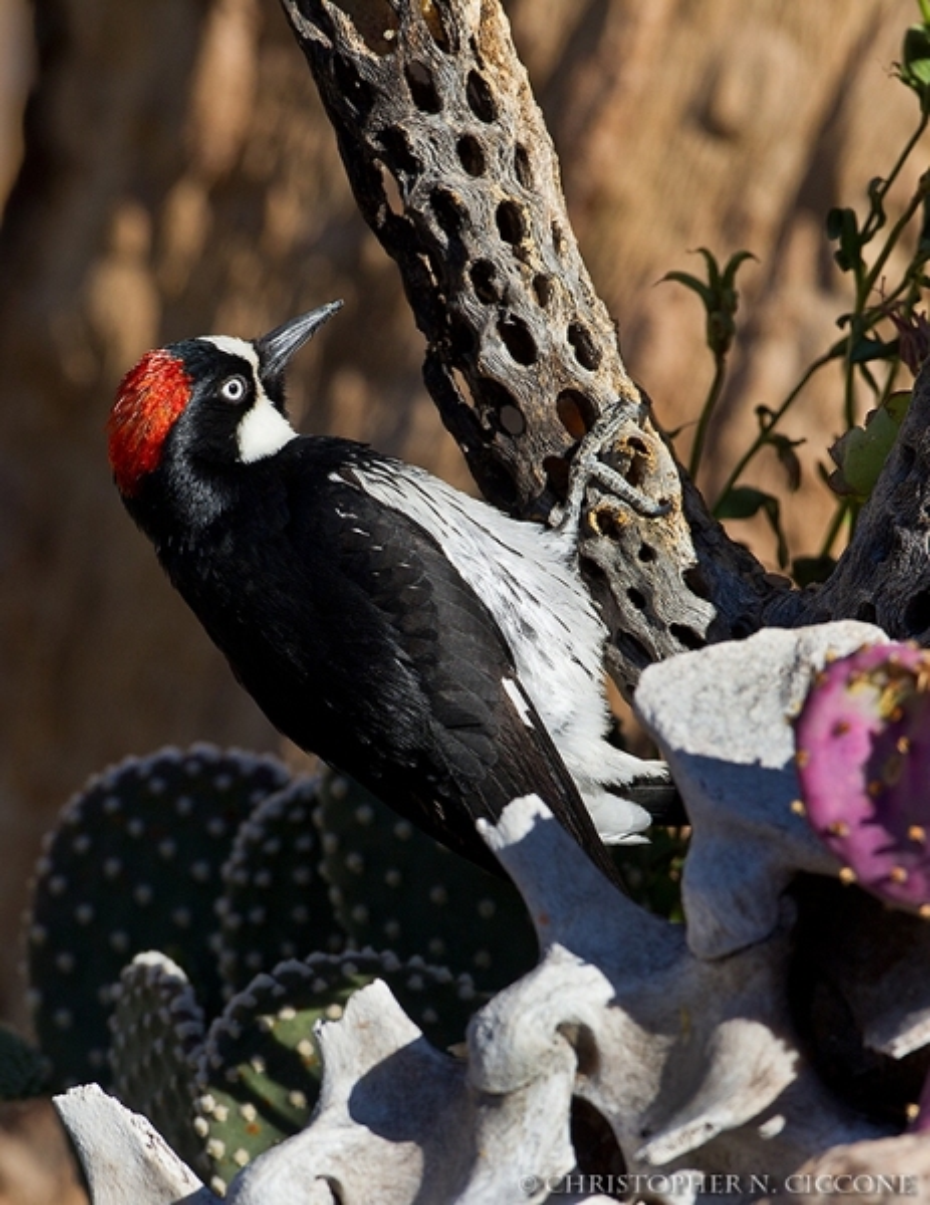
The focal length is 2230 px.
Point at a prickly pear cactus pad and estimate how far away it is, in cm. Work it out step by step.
Pixel: (133, 890)
Endpoints: (45, 1051), (213, 750)
Size in the image = √((213 − 45)² + (1051 − 750)²) = 345 px
True size ≈ 9.3 cm
Distance = focal length × true size ÷ size in the image = 2230 × 9.3 ÷ 345 = 60.1 cm
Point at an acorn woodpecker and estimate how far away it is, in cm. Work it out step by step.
Pixel: (374, 601)
Endpoints: (125, 376), (639, 838)
Size in the image = √((639 − 125)² + (838 − 376)²) = 691 px
True size ≈ 16.6 cm
Distance = focal length × true size ÷ size in the image = 2230 × 16.6 ÷ 691 = 53.6 cm
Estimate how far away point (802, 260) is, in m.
0.780
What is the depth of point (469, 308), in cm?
49.5
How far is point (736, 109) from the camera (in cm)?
76.2
